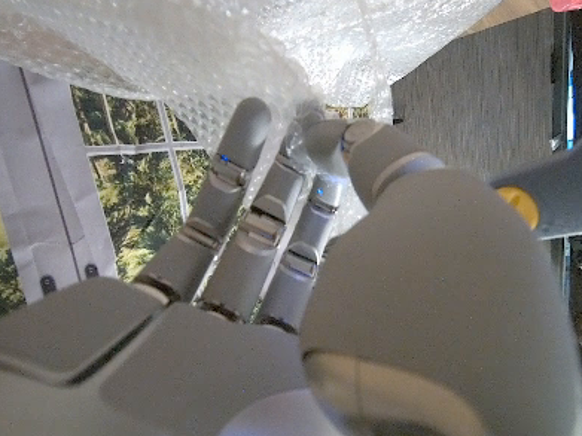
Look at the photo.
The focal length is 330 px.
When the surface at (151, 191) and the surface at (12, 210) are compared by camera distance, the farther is the surface at (151, 191).
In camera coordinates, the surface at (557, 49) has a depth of 1.4 m.
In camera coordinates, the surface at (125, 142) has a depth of 0.5 m.
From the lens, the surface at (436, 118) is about 1.8 m away.
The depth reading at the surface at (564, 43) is 1.4 m.
